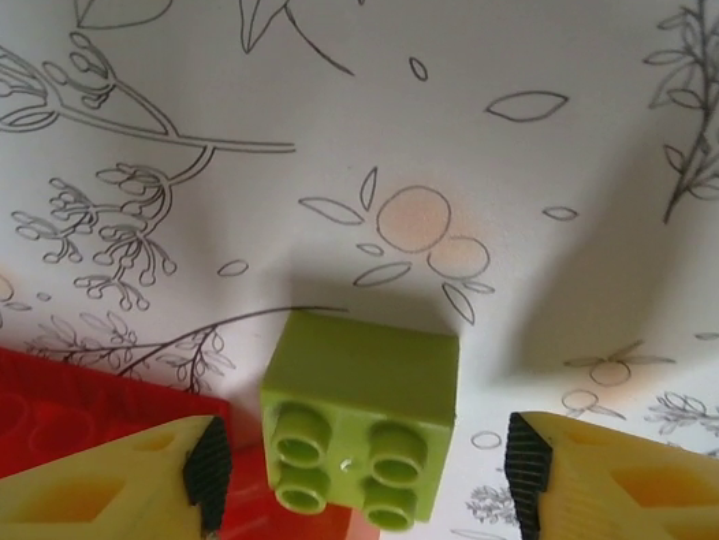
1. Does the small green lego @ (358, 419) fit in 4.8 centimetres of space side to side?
yes
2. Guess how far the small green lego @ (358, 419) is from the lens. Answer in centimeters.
8.7 centimetres
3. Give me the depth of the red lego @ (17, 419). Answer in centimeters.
11.9 centimetres
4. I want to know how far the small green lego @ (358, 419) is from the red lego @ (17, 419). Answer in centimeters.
8.4 centimetres
